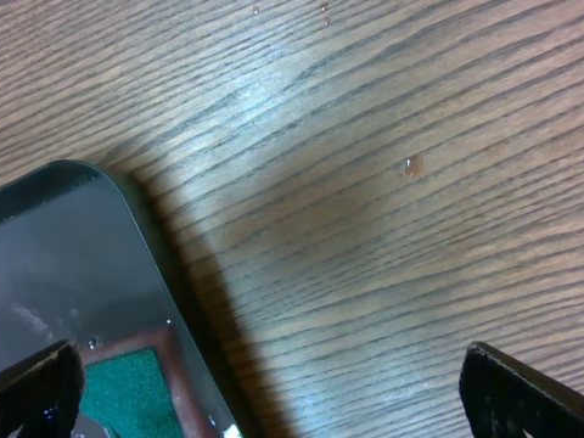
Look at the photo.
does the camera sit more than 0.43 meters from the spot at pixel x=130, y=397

no

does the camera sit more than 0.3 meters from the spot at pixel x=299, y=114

no

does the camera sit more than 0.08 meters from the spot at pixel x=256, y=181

yes

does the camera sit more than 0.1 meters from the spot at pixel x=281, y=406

yes

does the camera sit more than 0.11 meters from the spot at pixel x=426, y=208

yes

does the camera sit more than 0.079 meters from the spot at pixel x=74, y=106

yes

